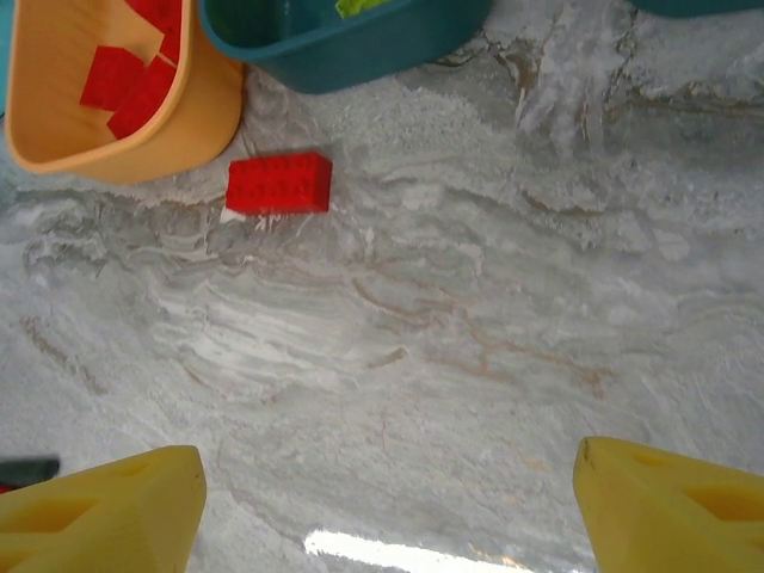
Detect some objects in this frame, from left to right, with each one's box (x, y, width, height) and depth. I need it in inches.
- orange plastic bin: [5, 0, 239, 184]; 13.3 in
- red toy brick: [80, 45, 64, 66]; 13.3 in
- red toy brick: [107, 56, 68, 82]; 12.5 in
- red toy brick: [160, 10, 21, 54]; 12.3 in
- teal plastic bin: [199, 0, 293, 94]; 8.9 in
- red toy brick: [226, 152, 106, 63]; 10.6 in

